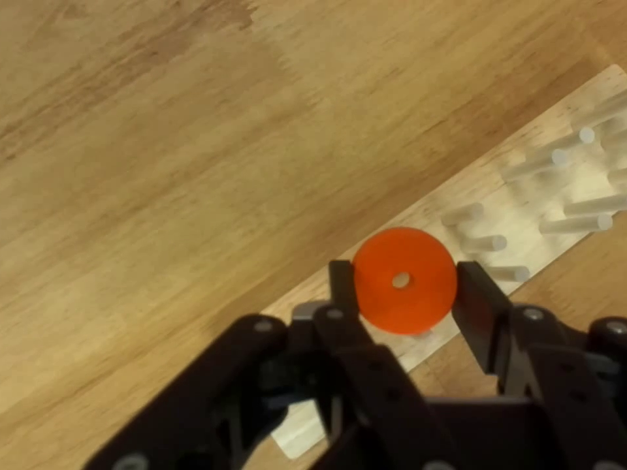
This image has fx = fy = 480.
- Tell me how far into the scene pixel x=531, y=366 sits, measured from the camera. (in cm) A rough figure will do.
- 10 cm
- what is distance of pixel x=389, y=92 to the camera
(in cm) A rough figure will do.
- 21 cm
- Note to self: check how much farther pixel x=618, y=93 is from the camera than pixel x=507, y=435. (in cm) A rough figure will do.
- 11 cm
- Would you say pixel x=191, y=156 lies more than 50 cm from where the camera is?
- Nope
- Nearer to camera: pixel x=533, y=57, or pixel x=90, y=194?
- Pixel x=90, y=194
- Based on this photo, what's the distance between pixel x=191, y=156 and pixel x=90, y=194? (in cm) A rough figure will do.
- 4 cm
